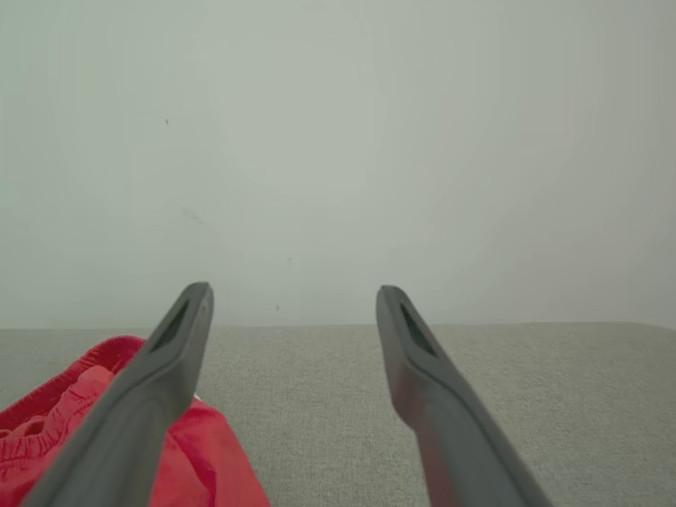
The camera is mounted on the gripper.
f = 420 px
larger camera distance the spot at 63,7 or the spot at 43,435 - the spot at 63,7
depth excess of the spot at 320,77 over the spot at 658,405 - 26.8 centimeters
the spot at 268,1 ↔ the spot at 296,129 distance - 18.1 centimeters
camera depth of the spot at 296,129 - 62.4 centimeters
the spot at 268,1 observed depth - 56.5 centimeters
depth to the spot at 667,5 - 56.1 centimeters
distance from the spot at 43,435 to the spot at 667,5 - 81.0 centimeters
